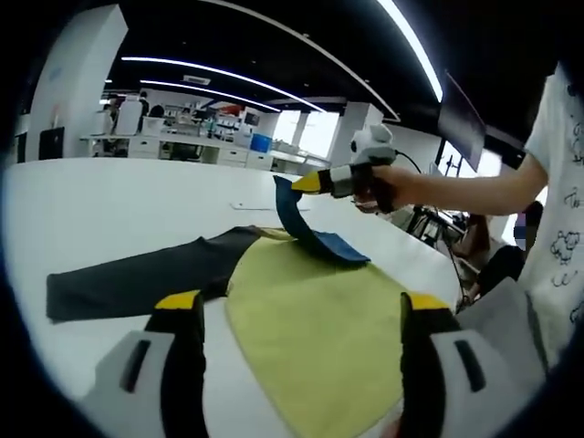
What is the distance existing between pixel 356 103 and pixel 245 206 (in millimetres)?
5004

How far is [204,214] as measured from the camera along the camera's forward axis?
43.5 cm

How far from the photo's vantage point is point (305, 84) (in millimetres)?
4294

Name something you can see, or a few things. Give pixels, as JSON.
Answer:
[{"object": "white tabletop", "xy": [110, 201]}]

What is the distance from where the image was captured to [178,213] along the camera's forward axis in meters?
0.39

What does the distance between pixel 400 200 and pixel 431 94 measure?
156.22 inches

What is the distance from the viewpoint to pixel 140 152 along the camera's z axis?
4.967 feet

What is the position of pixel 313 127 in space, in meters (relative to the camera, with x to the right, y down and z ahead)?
(0.427, -2.818, 5.876)

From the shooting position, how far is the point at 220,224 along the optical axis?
41.6 centimetres

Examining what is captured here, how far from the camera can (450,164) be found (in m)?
1.53

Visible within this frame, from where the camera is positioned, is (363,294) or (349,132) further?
(349,132)

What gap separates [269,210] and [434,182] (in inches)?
18.39

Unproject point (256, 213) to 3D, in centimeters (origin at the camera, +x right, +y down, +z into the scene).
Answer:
(-12.4, 0.2, 53.8)

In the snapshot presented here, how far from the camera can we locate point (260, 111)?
19.890ft

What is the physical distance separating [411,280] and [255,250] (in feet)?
1.28

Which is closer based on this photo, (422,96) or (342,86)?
(422,96)

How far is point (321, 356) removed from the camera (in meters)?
0.18
